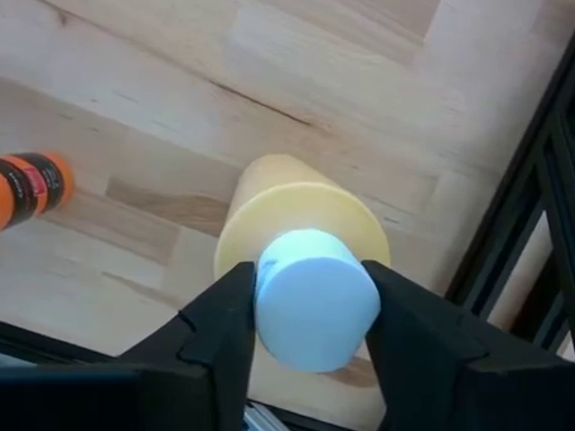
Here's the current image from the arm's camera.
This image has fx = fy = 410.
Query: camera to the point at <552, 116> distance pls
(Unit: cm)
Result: 23cm
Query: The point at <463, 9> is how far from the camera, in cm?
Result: 23cm
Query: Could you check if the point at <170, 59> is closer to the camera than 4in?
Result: Nope
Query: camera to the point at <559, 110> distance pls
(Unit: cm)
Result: 23cm
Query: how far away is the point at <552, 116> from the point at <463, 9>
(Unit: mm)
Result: 79mm
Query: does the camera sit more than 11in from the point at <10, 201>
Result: Nope
